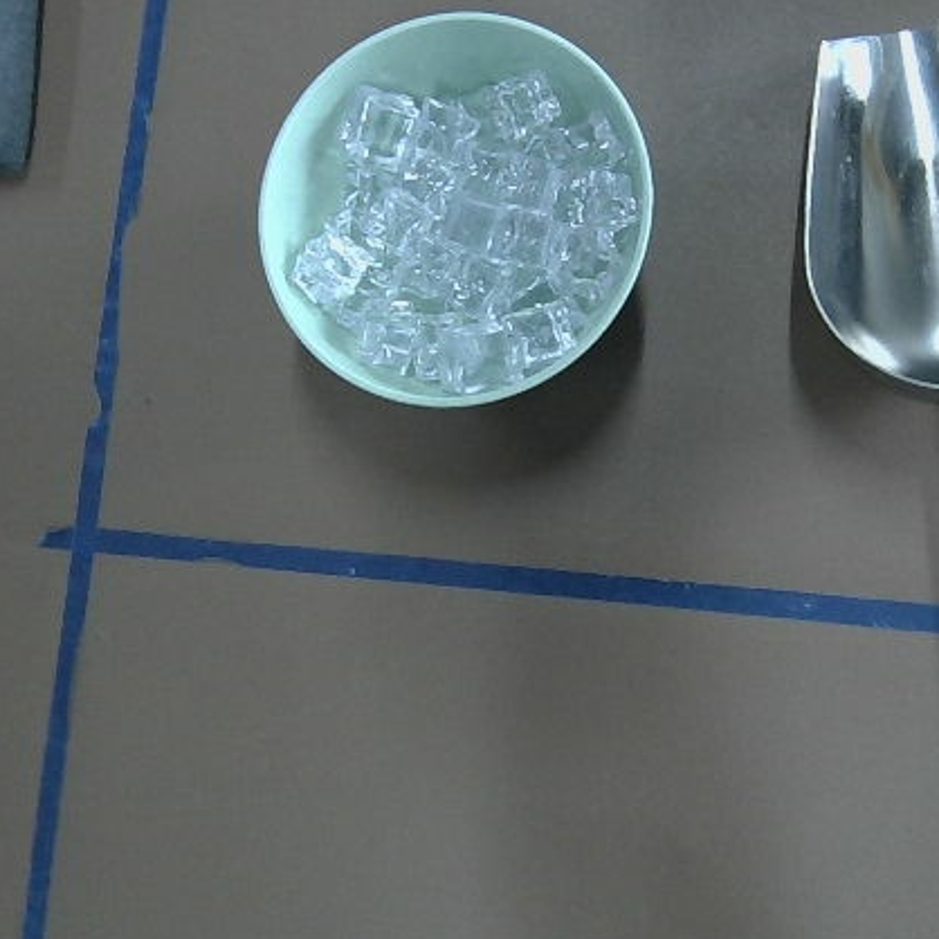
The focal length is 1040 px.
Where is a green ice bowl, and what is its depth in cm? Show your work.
Location: (445, 52)
Edge pixels: (259, 208), (650, 208)
Size in pixels = 650 − 259 = 391 px
Real size ≈ 13.4 cm
Distance from the camera = focal length × real size / size in pixels = 1040 × 13.4 / 391 = 35.6 cm
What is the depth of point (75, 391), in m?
0.423
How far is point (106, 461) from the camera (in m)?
0.418
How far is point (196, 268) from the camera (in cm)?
42.0
